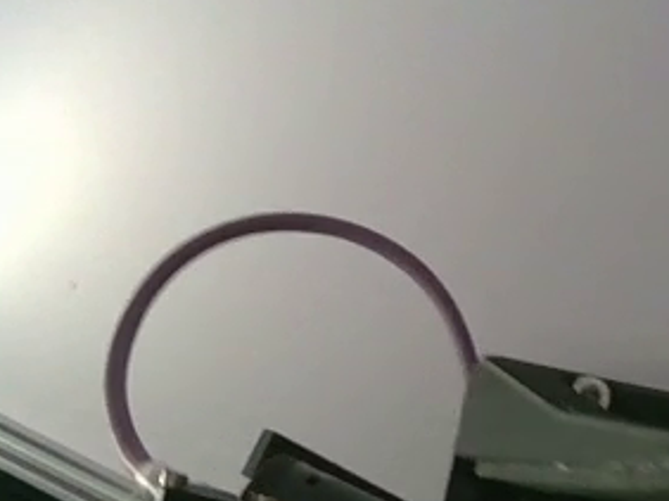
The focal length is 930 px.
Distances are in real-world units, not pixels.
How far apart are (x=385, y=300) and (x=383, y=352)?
42mm

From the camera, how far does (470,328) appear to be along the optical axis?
68.6cm

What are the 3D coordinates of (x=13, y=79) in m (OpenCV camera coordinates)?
(-0.263, -0.139, 0.785)

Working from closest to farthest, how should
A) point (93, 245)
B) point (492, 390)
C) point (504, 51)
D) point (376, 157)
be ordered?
1. point (492, 390)
2. point (504, 51)
3. point (376, 157)
4. point (93, 245)

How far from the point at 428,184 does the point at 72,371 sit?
37.5 centimetres

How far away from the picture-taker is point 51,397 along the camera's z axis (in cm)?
85.1

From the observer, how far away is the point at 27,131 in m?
0.791

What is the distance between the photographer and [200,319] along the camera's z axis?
0.764m

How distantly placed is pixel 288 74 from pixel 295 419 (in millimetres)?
270

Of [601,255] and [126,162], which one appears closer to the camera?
[601,255]

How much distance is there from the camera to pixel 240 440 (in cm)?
77.7

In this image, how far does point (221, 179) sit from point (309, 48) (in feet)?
0.405

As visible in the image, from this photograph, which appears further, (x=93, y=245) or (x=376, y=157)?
(x=93, y=245)

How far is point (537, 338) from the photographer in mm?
670

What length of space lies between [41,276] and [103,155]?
0.432 feet

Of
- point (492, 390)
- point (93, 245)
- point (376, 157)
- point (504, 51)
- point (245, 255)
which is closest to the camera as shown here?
point (492, 390)

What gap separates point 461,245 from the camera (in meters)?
0.675

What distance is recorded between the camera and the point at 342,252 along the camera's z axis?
0.703 m

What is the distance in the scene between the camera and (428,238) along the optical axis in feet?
2.241

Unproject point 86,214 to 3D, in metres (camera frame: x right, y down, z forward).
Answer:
(-0.206, -0.029, 0.787)

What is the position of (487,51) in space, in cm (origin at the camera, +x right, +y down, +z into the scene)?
(10.4, -13.4, 64.0)

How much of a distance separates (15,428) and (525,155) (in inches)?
21.22
